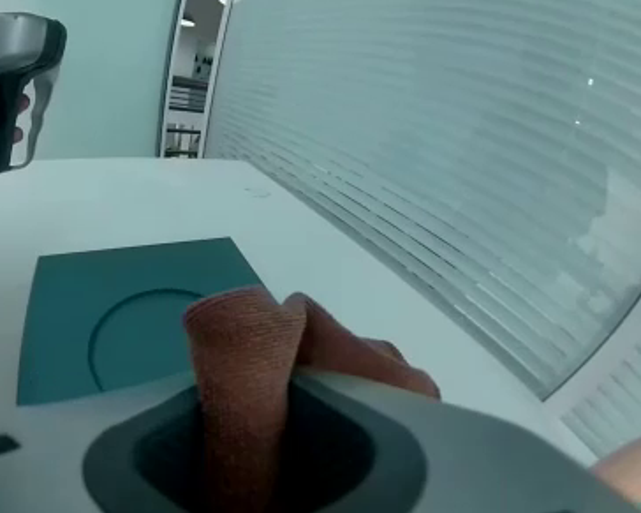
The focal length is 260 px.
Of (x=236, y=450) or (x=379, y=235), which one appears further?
(x=379, y=235)

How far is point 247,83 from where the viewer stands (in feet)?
2.17

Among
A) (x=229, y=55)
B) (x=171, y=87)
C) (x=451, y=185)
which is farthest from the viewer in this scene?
(x=171, y=87)

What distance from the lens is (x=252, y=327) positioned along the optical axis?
71mm

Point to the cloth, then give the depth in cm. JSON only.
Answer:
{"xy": [242, 383], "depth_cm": 7.0}

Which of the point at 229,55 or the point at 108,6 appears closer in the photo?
the point at 229,55

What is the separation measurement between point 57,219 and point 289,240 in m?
0.33

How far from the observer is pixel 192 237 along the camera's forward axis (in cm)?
31.6

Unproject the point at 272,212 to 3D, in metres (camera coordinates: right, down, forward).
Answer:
(-0.082, -0.076, 0.448)

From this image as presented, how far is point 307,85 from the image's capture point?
1.689 ft

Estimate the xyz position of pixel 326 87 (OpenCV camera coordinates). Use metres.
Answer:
(0.024, -0.338, 0.481)

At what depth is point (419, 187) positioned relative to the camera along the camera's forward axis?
0.40 meters

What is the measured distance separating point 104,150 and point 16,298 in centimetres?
183.6

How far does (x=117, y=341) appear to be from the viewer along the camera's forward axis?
10.8 cm

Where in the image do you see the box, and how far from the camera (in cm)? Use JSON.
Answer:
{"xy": [125, 312], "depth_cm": 12.3}

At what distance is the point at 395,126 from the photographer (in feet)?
1.32

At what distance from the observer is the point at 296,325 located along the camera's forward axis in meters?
0.08

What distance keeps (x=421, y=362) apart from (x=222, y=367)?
0.840 feet
